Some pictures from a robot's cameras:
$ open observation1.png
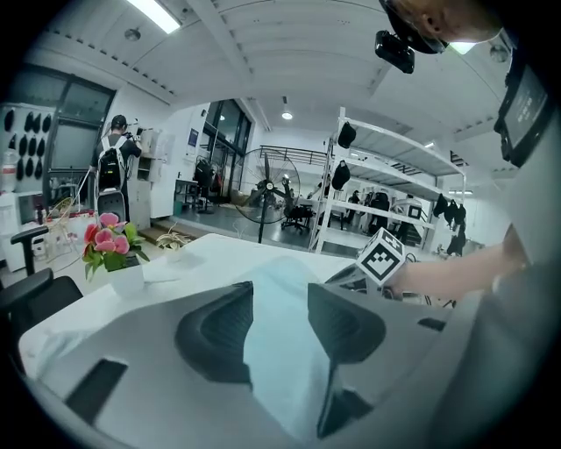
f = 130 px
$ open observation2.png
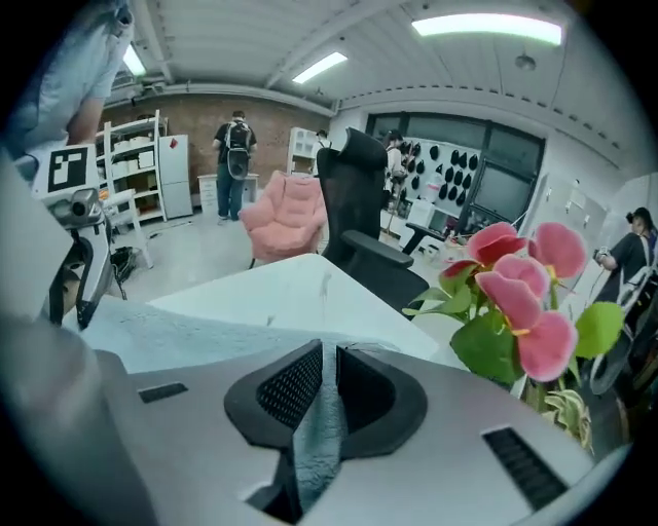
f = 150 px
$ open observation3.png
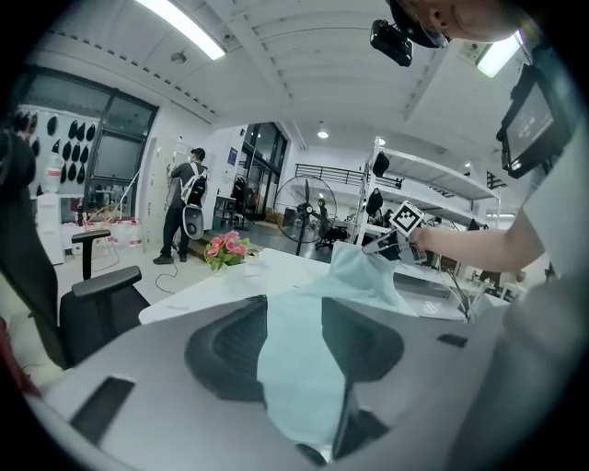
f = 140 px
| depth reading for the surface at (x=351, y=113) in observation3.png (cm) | 170 |
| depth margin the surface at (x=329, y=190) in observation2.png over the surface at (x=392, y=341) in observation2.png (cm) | 49 |
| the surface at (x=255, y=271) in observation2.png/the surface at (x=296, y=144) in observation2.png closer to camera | surface at (x=255, y=271) in observation2.png |
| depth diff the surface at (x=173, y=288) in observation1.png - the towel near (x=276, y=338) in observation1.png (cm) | 5 |
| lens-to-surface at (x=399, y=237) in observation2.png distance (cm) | 273 |
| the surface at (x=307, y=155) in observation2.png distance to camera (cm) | 332 |
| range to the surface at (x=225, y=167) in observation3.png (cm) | 324 |
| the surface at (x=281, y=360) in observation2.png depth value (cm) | 8 |
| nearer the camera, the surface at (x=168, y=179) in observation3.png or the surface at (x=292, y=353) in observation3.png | surface at (x=292, y=353) in observation3.png |
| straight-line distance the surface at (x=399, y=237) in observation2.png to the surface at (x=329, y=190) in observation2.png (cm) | 247 |
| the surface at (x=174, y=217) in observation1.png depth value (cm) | 228 |
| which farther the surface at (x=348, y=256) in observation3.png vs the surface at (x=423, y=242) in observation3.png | surface at (x=348, y=256) in observation3.png |
